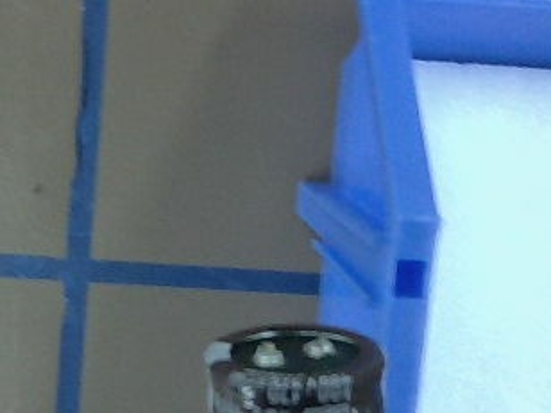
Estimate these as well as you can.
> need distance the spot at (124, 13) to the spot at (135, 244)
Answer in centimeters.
about 9.3 cm
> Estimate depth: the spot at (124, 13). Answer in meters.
about 0.323 m
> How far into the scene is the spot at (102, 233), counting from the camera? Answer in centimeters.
about 33.6 cm
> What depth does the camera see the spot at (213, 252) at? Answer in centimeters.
about 34.4 cm
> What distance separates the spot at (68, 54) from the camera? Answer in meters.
about 0.323 m
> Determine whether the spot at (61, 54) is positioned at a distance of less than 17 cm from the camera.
no
